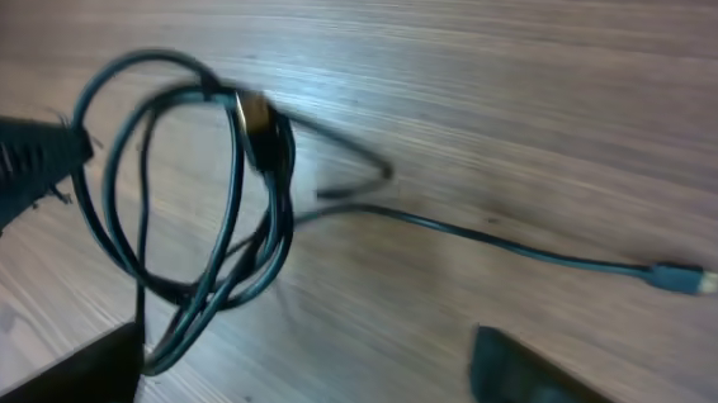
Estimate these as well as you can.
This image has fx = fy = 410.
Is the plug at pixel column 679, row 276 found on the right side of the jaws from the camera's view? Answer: Yes.
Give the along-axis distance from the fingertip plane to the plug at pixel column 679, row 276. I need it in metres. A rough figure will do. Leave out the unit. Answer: 0.11
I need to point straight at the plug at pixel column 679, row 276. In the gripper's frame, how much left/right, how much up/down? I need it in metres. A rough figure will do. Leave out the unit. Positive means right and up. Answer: 0.19, -0.06
